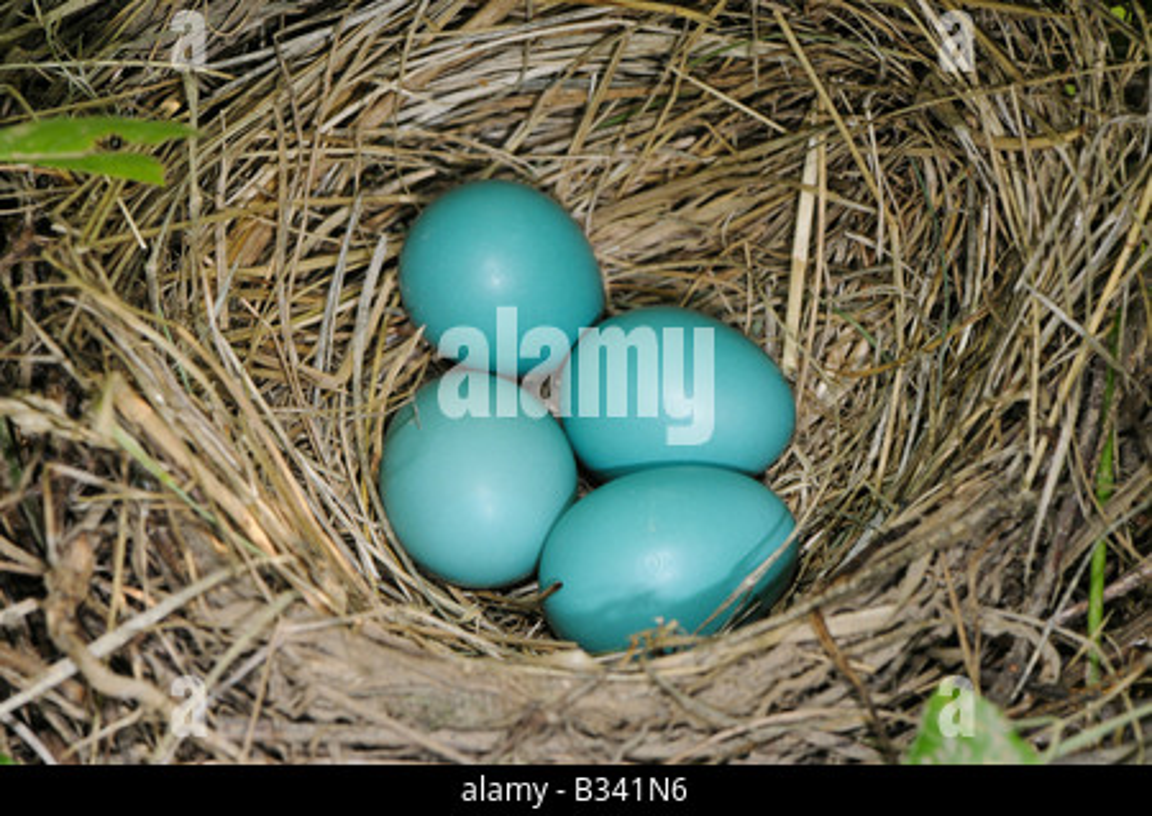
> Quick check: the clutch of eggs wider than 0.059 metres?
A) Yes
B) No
B) No
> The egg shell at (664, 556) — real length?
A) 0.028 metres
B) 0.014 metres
A) 0.028 metres
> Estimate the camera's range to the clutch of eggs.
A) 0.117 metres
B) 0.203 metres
B) 0.203 metres
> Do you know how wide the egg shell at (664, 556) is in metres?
0.017 metres
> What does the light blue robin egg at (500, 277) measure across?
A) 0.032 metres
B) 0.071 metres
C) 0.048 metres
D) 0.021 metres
D) 0.021 metres
